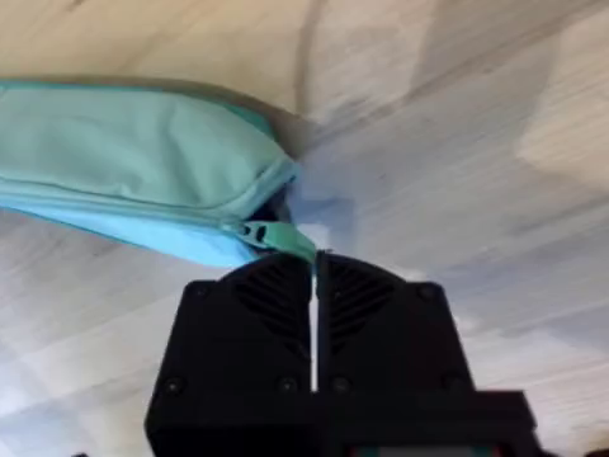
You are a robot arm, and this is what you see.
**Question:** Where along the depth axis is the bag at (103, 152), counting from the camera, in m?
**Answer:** 0.210m or so.

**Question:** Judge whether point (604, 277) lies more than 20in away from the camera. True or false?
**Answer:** false

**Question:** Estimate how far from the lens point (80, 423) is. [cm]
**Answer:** Roughly 39.5cm from the viewpoint.

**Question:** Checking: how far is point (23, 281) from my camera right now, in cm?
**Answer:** Approximately 34.8cm.

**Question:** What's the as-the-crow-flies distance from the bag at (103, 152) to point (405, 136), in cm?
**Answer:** ~15.1cm

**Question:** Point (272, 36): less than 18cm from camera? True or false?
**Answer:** false

